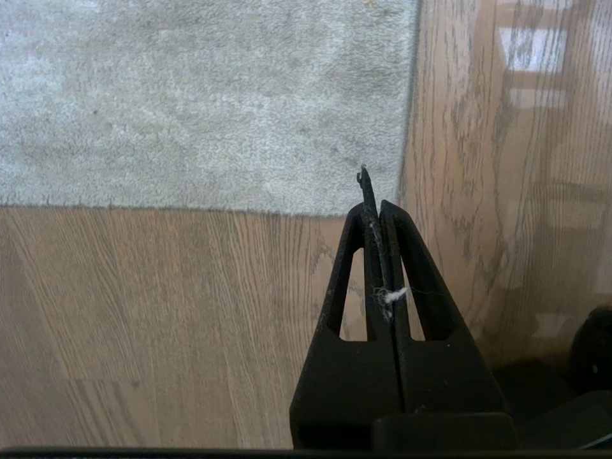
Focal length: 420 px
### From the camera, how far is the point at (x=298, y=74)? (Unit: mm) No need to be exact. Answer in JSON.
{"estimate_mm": 425}

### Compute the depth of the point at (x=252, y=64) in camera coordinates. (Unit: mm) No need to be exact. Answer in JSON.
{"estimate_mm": 429}

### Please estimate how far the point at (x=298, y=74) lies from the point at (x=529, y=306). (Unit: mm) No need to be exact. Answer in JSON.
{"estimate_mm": 409}

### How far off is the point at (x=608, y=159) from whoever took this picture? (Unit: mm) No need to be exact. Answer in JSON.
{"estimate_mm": 431}

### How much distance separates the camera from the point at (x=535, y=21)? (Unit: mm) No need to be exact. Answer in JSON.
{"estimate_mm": 390}

